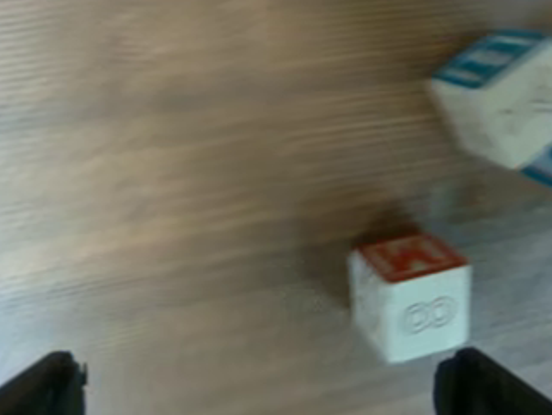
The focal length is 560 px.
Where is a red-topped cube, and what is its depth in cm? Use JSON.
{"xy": [408, 293], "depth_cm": 17.9}
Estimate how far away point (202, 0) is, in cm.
16.1
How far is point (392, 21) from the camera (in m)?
0.177
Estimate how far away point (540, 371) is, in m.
0.244
